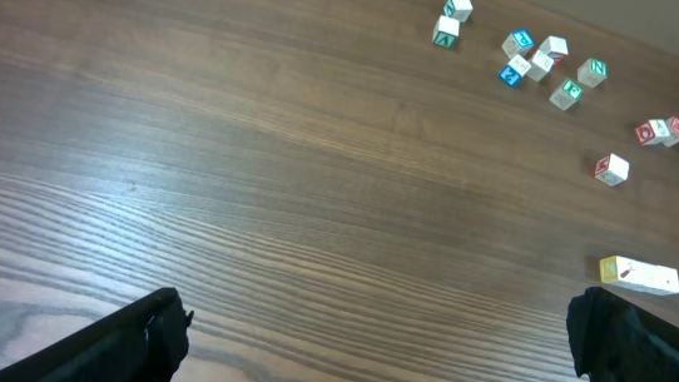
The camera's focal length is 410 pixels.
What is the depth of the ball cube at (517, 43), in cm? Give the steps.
Real size ≈ 4.5 cm
Opposite edges: (505, 52), (531, 35)
Size in the image = √((531 - 505)² + (52 - 35)²) = 31 px
Distance from the camera = focal length · real size / size in the image = 410 · 4.5 / 31 = 59.5 cm
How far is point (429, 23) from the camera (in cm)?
62.5
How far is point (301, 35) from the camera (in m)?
0.554
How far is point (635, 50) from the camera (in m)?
0.726
